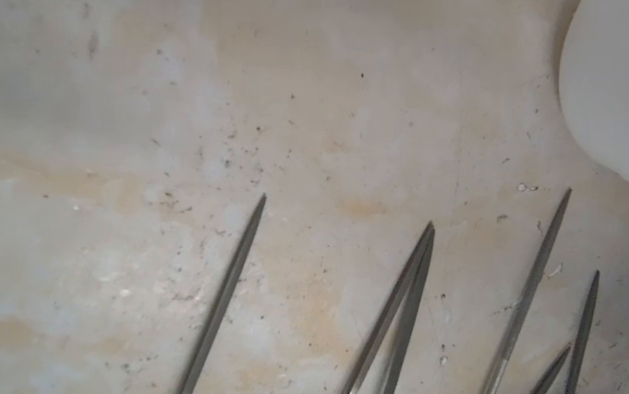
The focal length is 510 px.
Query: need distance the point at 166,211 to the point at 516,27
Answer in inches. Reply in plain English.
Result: The segment joining the point at 166,211 and the point at 516,27 has a length of 5.4in.
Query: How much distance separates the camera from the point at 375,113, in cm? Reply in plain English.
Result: Along the camera's viewing axis, the point at 375,113 is 17.7cm out.
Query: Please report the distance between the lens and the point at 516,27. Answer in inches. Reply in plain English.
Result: In this image, the depth of the point at 516,27 is roughly 7.2in.
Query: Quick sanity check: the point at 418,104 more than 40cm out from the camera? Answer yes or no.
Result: no
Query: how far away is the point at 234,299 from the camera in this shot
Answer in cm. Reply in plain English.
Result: The camera sees the point at 234,299 at a depth of 18.6cm.
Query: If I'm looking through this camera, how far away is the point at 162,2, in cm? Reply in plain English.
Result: The point at 162,2 lies at roughly 14.6cm from the camera.
